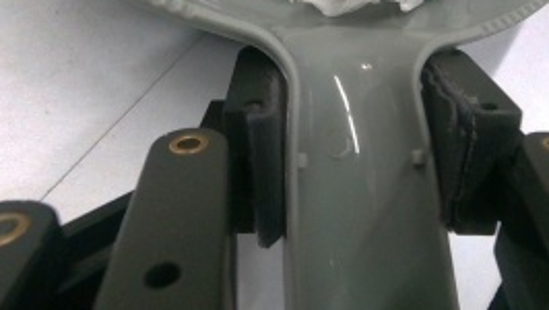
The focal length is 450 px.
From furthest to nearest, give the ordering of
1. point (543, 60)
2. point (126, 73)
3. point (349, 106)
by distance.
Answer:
point (543, 60), point (126, 73), point (349, 106)

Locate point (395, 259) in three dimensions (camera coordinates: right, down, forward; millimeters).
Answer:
(22, 18, 79)

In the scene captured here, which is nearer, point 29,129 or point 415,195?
point 415,195

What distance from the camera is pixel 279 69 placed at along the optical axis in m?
0.092

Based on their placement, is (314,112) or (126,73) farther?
(126,73)

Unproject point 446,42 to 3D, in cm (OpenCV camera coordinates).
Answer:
(3.8, -2.5, 9.4)

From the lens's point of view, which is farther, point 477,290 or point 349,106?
point 477,290

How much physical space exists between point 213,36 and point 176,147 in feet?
0.140

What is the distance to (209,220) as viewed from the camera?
0.063 m

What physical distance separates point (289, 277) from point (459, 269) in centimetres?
6.1

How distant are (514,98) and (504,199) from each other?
0.226 ft

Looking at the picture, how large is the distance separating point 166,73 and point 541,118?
0.113m

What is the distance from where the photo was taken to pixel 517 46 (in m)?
0.135

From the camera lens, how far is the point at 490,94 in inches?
3.09

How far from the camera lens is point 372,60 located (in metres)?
0.093

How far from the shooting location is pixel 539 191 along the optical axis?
6.5 cm

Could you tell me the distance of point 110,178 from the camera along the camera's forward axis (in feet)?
0.350

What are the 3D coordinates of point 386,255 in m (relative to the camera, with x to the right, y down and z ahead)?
(0.020, 0.018, 0.080)

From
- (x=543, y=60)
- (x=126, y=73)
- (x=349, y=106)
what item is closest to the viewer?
(x=349, y=106)

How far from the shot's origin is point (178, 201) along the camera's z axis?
66 millimetres

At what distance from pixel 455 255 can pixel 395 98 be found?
0.056 meters

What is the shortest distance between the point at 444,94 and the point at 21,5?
98 millimetres

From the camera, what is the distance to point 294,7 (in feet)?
0.357
